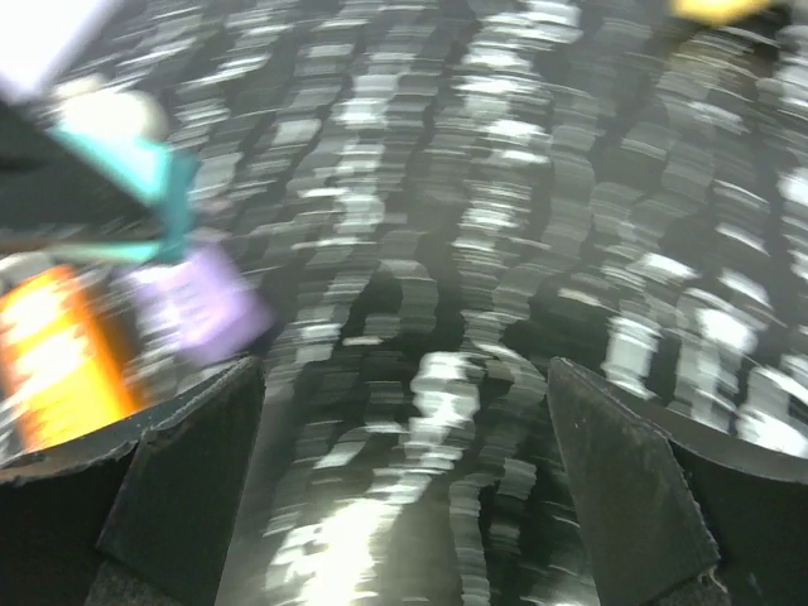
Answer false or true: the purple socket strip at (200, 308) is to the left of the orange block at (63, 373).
false
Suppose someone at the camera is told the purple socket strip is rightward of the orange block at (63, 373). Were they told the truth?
yes
